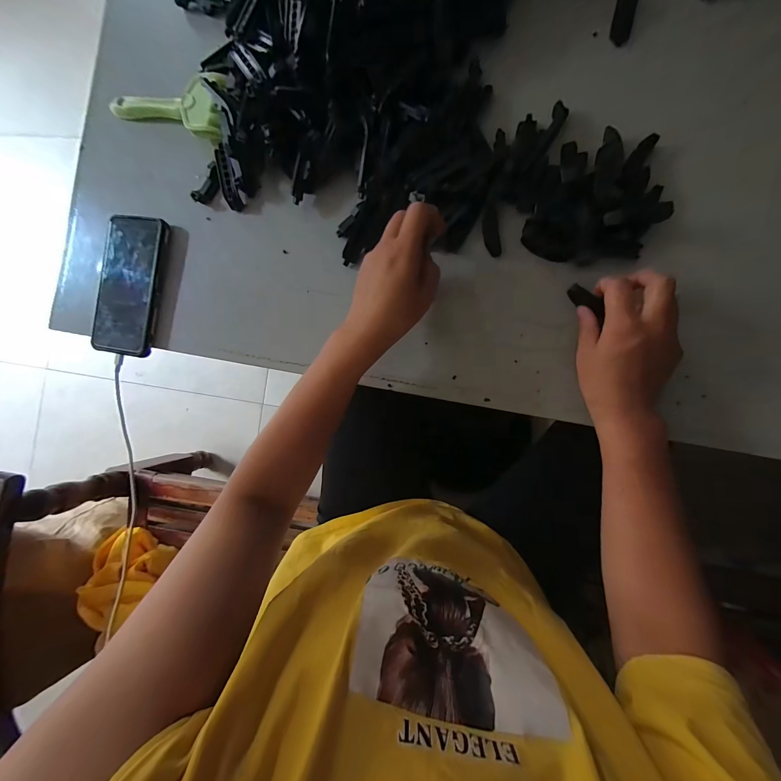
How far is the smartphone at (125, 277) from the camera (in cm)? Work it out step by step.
Edges: (140, 216), (119, 355)
Real span across the view ≈ 17.3 cm
Span in pixels = √((140 - 119)² + (355 - 216)²) = 141 px
Focal length ≈ 330 px
Distance = focal length × real span / span in pixels = 330 × 17.3 / 141 = 40.5 cm
